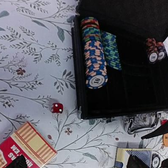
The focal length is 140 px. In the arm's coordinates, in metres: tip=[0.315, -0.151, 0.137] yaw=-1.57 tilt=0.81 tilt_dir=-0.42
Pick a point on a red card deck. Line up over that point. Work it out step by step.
Red card deck: pixel (21, 150)
Spot straight below the gripper: (46, 147)
Error right in the picture ≈ -0.037 m
Error up in the picture ≈ -0.006 m
Picture right, in the arm's axes = (cos(yaw), sin(yaw)) = (cos(-1.57), sin(-1.57)) = (0.001, -1.000)
Picture up, in the arm's axes = (-sin(yaw), cos(yaw)) = (1.000, 0.001)
Move = error right × picture right + error up × picture up = -0.037 × (0.001, -1.000) + (-0.006) × (1.000, 0.001) = (-0.006, 0.037) m
New position = tip + move = (0.315, -0.151) + (-0.006, 0.037) = (0.309, -0.114) m
Distance to move = √((-0.006)² + 0.037²) = 0.037 m
Lined up already (within 0.02 m)? 0.037 ≥ 0.02, so no
